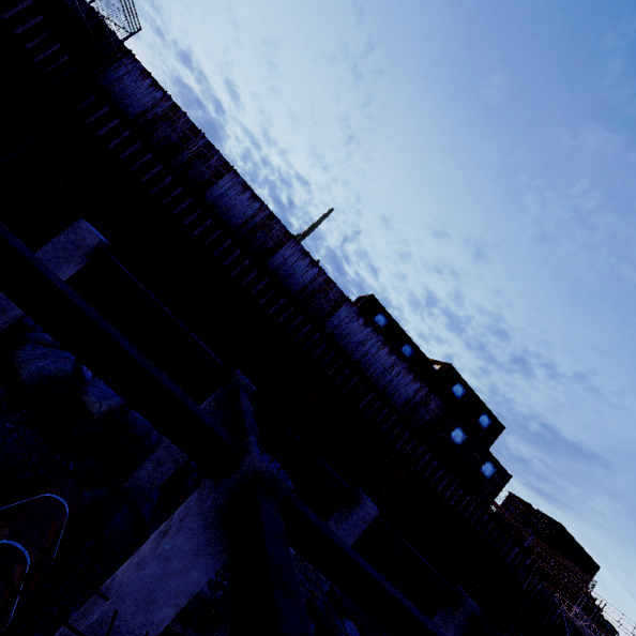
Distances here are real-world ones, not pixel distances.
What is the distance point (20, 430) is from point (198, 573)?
246 inches

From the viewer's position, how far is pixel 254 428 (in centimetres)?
556

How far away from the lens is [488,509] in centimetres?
1633

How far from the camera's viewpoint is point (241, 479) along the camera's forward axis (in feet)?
12.2

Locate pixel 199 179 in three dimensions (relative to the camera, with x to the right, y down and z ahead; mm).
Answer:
(-5190, -6093, 14963)

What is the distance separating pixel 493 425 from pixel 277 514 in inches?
899

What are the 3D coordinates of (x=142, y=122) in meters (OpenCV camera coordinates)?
(-7.37, -8.23, 14.33)

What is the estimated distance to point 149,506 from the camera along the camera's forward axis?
8.71 m

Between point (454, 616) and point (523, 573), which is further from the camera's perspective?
point (523, 573)

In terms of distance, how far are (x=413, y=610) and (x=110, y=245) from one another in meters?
12.9

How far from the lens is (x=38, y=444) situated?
292 inches

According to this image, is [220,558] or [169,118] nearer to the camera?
[220,558]

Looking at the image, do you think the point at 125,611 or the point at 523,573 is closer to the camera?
the point at 125,611

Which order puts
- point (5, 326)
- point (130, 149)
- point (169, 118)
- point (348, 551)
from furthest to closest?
point (169, 118) > point (130, 149) > point (5, 326) > point (348, 551)

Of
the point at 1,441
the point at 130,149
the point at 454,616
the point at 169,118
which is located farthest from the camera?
the point at 169,118

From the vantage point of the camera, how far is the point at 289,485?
3.87m

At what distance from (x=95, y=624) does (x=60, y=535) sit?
12.4 ft

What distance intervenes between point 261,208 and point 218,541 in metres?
14.2

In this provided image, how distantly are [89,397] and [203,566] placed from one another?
6429 millimetres

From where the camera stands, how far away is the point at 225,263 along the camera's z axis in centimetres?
1294

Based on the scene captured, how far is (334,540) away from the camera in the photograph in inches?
165

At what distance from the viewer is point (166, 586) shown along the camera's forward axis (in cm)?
355

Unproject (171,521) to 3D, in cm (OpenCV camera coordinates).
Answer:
(-168, 234, 394)
